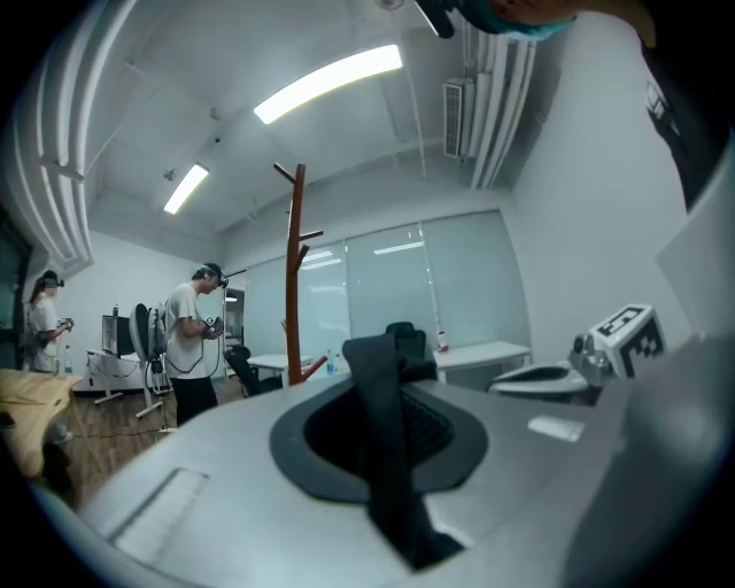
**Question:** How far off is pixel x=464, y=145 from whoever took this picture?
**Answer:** 1.56m

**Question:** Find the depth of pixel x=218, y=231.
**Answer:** 3.23m

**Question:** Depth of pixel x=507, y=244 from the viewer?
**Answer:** 1.89m

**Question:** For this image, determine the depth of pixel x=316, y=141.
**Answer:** 1.86m

